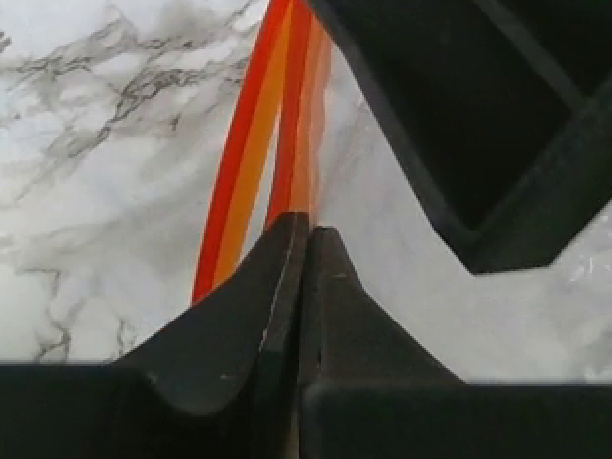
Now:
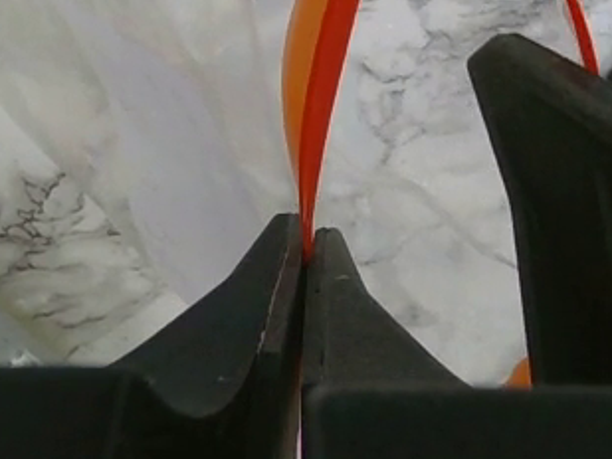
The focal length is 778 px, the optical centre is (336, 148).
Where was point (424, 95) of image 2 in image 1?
[374, 170]
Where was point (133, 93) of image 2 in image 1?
[83, 260]
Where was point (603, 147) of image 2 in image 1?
moved
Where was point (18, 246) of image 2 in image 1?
hidden
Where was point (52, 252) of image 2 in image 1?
hidden
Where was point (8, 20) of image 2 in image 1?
out of view
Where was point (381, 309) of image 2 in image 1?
on the gripper
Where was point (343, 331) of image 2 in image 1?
on the gripper
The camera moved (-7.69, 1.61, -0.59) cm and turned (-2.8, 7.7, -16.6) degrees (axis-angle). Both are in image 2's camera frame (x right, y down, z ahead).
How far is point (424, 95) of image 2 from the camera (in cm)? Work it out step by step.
Match in image 1: (374, 170)
Lens distortion: small
Corrected for the turn = (374, 170) rotated by (2.8, -7.7, 16.6) degrees = (268, 127)
Disparity in x = 268 - 424 = -156 px
Pixels from centre = 268 - 336 = -68 px
Depth = (focal length * move right - pixels from centre * move ahead) / disparity = (778 * (-7.69) - (-68) * (-0.59)) / (-156) = (-5982.82 - 40.12) / (-156) = -6022.94 / (-156) = 38.6 cm
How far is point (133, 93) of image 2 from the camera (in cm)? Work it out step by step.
Match in image 1: (83, 260)
Lens distortion: small
Corrected for the turn = (83, 260) rotated by (2.8, -7.7, 16.6) degrees = (-54, 131)
Disparity in x = -54 - 133 = -187 px
Pixels from centre = -54 - 336 = -390 px
Depth = (focal length * move right - pixels from centre * move ahead) / disparity = (778 * (-7.69) - (-390) * (-0.59)) / (-187) = (-5982.82 - 230.1) / (-187) = -6212.92 / (-187) = 33.2 cm
